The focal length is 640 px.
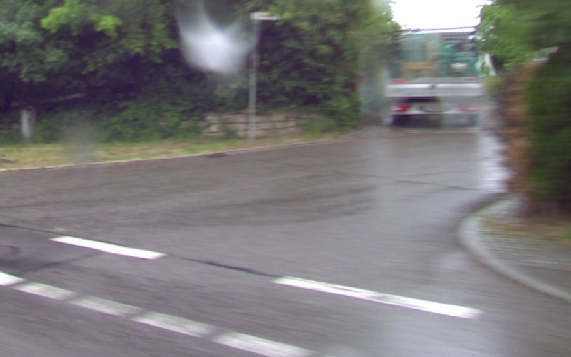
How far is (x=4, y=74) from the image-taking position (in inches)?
655

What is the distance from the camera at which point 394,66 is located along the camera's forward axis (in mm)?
17503

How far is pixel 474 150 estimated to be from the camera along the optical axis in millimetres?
13728

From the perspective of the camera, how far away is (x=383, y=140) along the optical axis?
50.5 feet

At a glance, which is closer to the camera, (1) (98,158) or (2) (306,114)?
(1) (98,158)

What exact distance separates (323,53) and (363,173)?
4429 mm

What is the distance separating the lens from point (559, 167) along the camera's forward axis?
24.5 ft

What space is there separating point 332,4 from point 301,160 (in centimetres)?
424

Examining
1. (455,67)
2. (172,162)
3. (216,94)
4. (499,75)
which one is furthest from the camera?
(216,94)

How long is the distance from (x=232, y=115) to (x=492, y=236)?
1025 cm

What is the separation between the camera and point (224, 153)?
14488 millimetres

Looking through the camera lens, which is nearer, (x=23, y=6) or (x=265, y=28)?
(x=265, y=28)

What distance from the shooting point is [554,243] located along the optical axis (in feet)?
23.5

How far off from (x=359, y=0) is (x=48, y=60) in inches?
320

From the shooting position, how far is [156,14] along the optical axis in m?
15.2

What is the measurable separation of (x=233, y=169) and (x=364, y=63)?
696 centimetres

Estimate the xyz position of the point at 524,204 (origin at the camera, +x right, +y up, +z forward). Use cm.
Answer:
(298, -29, 917)

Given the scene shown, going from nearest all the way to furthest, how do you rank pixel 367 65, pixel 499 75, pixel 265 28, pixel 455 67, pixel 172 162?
pixel 499 75
pixel 172 162
pixel 265 28
pixel 455 67
pixel 367 65

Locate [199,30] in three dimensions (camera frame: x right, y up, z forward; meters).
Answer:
(-2.32, 3.94, 17.39)

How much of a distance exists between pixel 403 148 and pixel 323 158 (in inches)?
69.5

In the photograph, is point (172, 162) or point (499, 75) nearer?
point (499, 75)

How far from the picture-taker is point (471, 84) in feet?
51.2

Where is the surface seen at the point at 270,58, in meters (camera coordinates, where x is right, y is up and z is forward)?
(-0.35, 2.84, 15.88)
